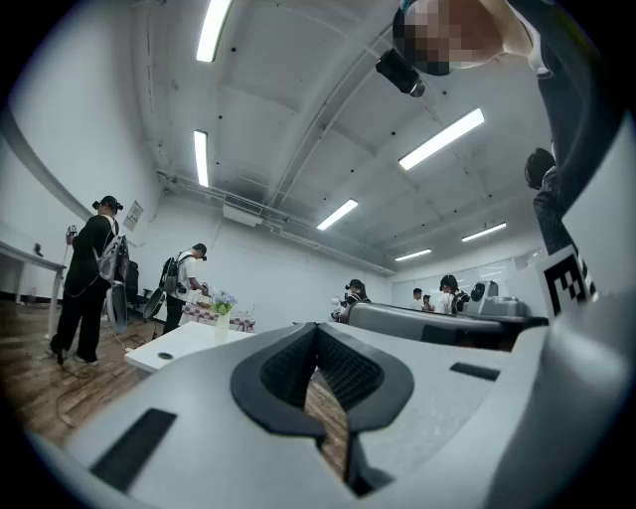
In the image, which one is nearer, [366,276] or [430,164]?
[430,164]

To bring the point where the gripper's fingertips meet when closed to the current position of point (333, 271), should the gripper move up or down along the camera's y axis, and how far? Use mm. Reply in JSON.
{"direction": "down", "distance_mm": 572}

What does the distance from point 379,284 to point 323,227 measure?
3834mm

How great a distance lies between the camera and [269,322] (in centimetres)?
349.1

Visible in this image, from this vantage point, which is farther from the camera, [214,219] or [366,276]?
[366,276]

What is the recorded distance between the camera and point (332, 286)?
460.9 cm

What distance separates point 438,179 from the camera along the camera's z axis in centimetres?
253.3

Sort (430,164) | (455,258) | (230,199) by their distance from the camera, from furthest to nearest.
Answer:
(455,258) → (230,199) → (430,164)

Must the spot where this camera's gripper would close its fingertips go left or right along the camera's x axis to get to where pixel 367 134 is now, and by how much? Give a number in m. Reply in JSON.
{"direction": "right", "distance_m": 0.809}

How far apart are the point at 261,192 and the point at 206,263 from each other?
217.9cm

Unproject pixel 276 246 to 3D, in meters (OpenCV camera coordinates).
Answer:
(-1.103, -0.176, 4.075)

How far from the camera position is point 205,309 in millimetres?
1731

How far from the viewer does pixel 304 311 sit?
13.079 feet

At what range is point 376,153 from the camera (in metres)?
2.31

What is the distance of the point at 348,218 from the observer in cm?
425.6

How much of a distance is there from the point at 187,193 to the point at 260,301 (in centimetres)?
345.9

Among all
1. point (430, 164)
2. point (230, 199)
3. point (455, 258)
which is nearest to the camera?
point (430, 164)

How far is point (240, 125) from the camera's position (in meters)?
1.83

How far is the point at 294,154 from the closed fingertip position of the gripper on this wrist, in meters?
2.79

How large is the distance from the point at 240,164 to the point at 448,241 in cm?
648.8

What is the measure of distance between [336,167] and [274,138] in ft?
4.15

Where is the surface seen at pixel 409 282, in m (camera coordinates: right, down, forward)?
(3.513, 1.149, 5.077)

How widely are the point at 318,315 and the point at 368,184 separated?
3.67 m

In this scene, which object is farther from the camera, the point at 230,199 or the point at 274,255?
the point at 274,255

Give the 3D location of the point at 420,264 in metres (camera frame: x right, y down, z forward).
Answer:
(3.874, 0.467, 4.929)

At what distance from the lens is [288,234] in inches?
146.71

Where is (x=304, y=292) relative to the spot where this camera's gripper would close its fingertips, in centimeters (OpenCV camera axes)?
(-34.6, 108.2, 401.5)
